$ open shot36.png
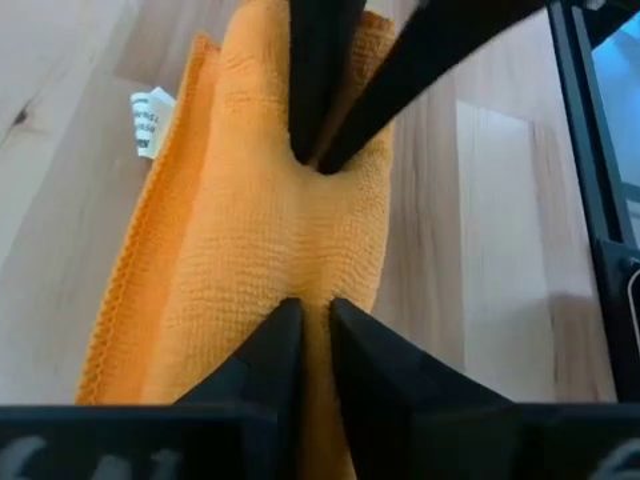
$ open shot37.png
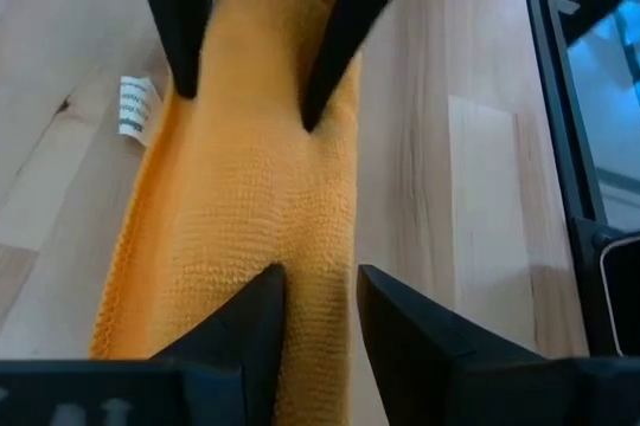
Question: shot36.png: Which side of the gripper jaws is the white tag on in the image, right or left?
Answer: left

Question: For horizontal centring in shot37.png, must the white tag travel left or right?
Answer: right

